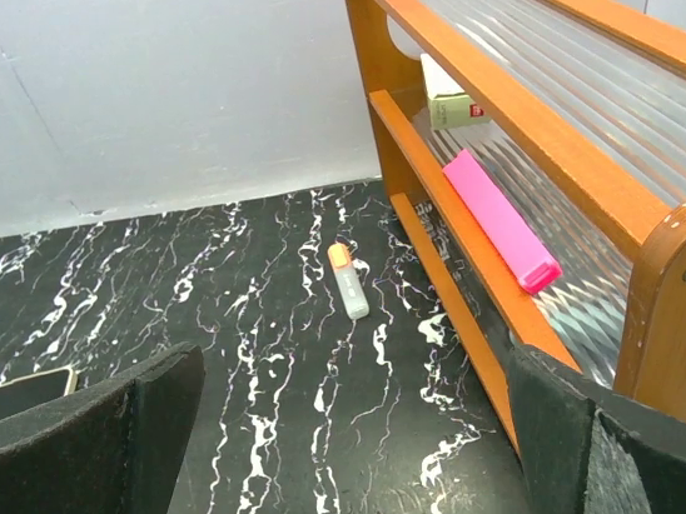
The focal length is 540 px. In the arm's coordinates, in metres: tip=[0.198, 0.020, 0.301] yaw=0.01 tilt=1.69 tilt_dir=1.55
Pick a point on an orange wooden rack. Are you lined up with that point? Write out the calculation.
Orange wooden rack: at (550, 173)
Going straight down, the gripper lands: below the image
Gap right in the image ≈ 0.074 m
Gap up in the image ≈ 0.083 m
Image right, in the arm's axes = (cos(yaw), sin(yaw)) = (cos(0.01), sin(0.01)) = (1.000, 0.010)
Image up, in the arm's axes = (-sin(yaw), cos(yaw)) = (-0.010, 1.000)
Move = gap right × image right + gap up × image up = 0.074 × (1.000, 0.010) + 0.083 × (-0.010, 1.000) = (0.073, 0.084) m
Goal = tip + move = (0.198, 0.020) + (0.073, 0.084) = (0.271, 0.104) m
Length of the move = √(0.073² + 0.084²) = 0.111 m
Lined up (within 0.02 m)? 0.111 ≥ 0.02, so no
